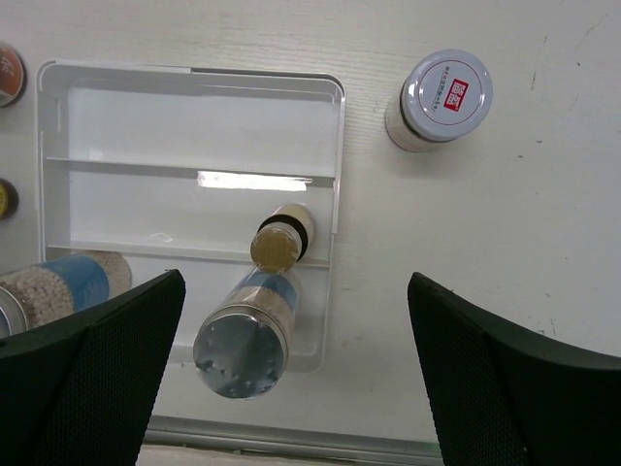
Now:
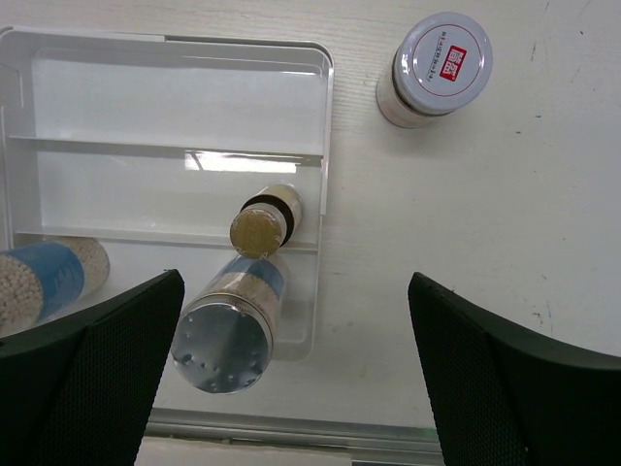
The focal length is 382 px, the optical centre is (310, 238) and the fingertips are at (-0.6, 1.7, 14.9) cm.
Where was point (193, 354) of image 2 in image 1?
[214, 361]
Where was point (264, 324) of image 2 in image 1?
[280, 334]
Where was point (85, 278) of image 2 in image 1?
[110, 289]
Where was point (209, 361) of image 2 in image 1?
[228, 368]
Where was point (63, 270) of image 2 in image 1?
[91, 282]
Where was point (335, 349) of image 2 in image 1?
[344, 363]
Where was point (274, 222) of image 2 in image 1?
[290, 240]
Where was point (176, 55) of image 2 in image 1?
[199, 85]
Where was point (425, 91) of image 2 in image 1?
[430, 120]
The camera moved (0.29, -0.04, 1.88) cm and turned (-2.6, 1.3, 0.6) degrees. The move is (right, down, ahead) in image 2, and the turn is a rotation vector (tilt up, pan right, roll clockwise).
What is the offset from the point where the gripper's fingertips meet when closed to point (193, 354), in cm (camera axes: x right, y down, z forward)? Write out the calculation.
In image 1: (214, 361)
Lens distortion: small
Without the rotation = (214, 361) rotated by (2.6, -1.3, -0.6) degrees = (207, 344)
Shift in x = 207 − 193 = 14 px
Pixels from centre = 207 − 310 = -103 px
Depth = (focal length × move right − pixels from centre × move ahead) / shift = (382 × 0.29 − (-103) × 1.88) / 14 = (110.78 − (-193.64)) / 14 = 304.42 / 14 = 21.7 cm
Right of the camera = (x − centre x) × depth / focal length = (193 − 310) × 21.7 / 382 = -6.6 cm
Down from the camera = (y − centre y) × depth / focal length = (354 − 238) × 21.7 / 382 = 6.6 cm
Offset = (right, down, depth) − fingertips = (-6.6, 6.6, 21.7) − (-0.6, 1.7, 14.9) = (-6.0, 4.9, 6.8) cm
Between the fingers? no
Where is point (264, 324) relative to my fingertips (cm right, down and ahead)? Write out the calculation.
In image 1: (280, 334)
Lens distortion: small
Without the rotation = (280, 334) rotated by (2.6, -1.3, -0.6) degrees = (273, 316)
Shift in x = 273 − 264 = 9 px, too small to triangulate
Estimated depth ≈ 21.8 cm
Right of the camera = (x − centre x) × depth / focal length = (264 − 310) × 21.8 / 382 = -2.6 cm
Down from the camera = (y − centre y) × depth / focal length = (324 − 238) × 21.8 / 382 = 4.9 cm
Offset = (right, down, depth) − fingertips = (-2.6, 4.9, 21.8) − (-0.6, 1.7, 14.9) = (-2.0, 3.2, 6.9) cm
Between the fingers? no
